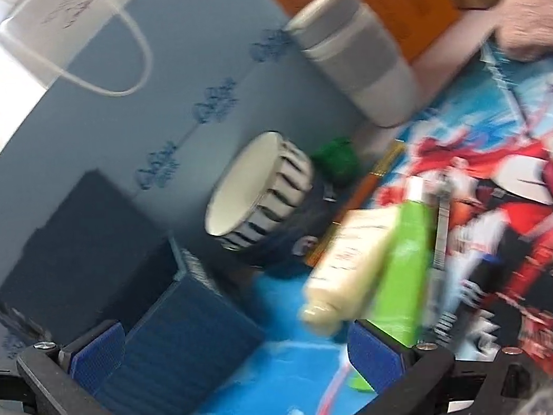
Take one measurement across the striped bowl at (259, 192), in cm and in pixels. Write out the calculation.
Physical size ≈ 10.3 cm
Edges: (218, 241), (296, 147)
Size in the image = √((296 − 218)² + (241 − 147)²) = 122 px
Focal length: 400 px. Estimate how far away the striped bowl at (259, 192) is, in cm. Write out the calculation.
Depth = focal length × physical size / size in the image = 400 × 10.3 / 122 = 33.8 cm
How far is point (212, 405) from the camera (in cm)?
31.2
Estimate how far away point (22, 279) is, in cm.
37.1
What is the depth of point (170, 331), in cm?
29.4
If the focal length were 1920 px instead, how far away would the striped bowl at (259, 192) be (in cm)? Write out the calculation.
Depth = focal length × physical size / size in the image = 1920 × 10.3 / 122 = 162.1 cm
